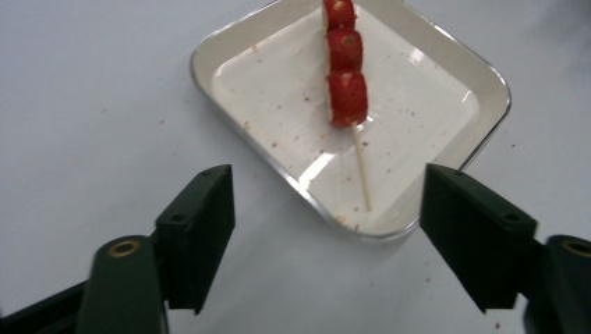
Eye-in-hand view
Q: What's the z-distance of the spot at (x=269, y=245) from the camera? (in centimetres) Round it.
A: About 15 cm.
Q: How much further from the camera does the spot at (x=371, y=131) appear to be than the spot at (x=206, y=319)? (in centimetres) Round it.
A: About 5 cm.
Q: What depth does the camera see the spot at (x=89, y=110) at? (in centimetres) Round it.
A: About 17 cm.
